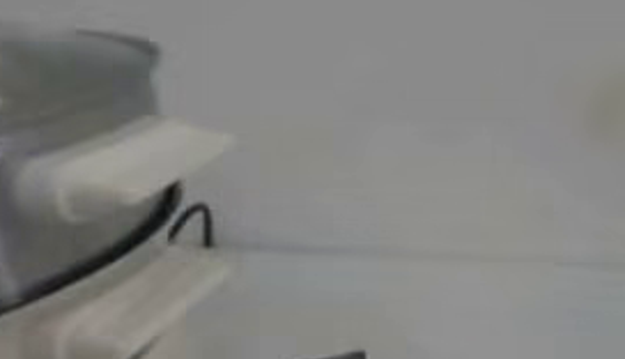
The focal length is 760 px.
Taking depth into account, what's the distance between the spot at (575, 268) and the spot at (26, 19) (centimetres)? About 50.3 centimetres, straight-line.
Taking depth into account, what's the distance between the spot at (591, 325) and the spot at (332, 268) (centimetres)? About 22.5 centimetres, straight-line.
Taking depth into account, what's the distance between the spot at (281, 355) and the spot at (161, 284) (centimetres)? About 20.7 centimetres, straight-line.
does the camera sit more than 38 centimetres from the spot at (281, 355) yep
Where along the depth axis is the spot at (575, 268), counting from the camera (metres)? About 0.602 metres.
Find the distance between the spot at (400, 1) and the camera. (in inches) 22.9 inches.
